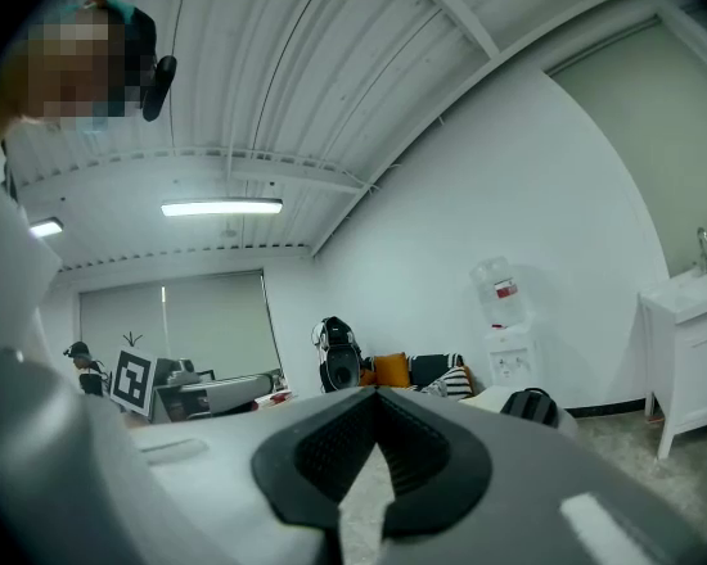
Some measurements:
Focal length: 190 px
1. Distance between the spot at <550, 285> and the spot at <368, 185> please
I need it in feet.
6.8
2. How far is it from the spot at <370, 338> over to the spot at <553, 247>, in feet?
7.5
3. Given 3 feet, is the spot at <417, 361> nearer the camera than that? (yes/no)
no
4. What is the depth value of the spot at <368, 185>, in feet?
7.2
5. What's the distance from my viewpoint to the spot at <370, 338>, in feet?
8.6
